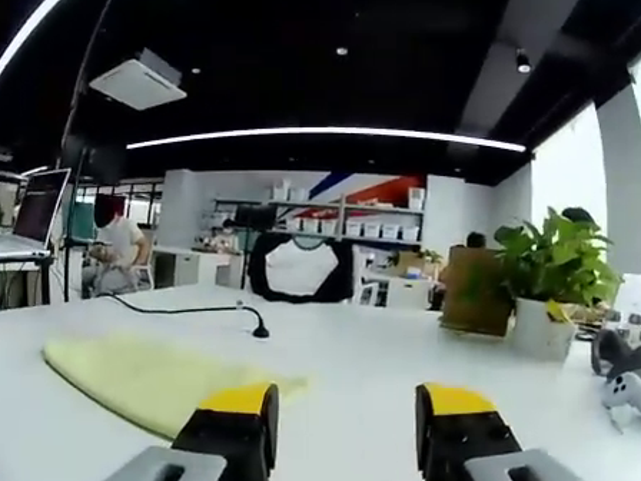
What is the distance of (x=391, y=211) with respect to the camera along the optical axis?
524.5cm

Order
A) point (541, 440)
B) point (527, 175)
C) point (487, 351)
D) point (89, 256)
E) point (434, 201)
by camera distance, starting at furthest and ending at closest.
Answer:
1. point (434, 201)
2. point (527, 175)
3. point (89, 256)
4. point (487, 351)
5. point (541, 440)

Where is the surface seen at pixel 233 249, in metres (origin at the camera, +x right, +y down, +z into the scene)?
(-1.350, 0.139, 4.575)

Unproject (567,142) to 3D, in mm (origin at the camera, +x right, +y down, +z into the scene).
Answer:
(2832, -1189, 2506)

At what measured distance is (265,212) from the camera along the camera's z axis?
13.623ft

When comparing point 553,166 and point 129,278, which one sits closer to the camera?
point 129,278

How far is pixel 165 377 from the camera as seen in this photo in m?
0.35

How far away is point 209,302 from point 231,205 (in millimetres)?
5276

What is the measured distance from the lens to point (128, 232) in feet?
7.33

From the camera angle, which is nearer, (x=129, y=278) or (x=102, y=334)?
(x=102, y=334)

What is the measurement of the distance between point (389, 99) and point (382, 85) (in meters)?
0.34

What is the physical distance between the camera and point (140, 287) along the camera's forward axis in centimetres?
227.6

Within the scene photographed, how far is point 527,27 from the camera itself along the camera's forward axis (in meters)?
1.46

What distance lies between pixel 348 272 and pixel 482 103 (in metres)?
2.87

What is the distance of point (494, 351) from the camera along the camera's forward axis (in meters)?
0.59

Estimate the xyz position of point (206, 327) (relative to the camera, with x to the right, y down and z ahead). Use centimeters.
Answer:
(-27.0, 20.0, 65.4)

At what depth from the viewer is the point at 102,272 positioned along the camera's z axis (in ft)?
6.51

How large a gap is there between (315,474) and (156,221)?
6.84m

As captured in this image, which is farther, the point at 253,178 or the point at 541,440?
the point at 253,178

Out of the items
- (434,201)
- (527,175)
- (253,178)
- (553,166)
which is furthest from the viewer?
(253,178)

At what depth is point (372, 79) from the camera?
3141mm

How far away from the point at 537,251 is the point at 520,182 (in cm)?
433.6

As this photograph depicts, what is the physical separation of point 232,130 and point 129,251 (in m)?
2.79
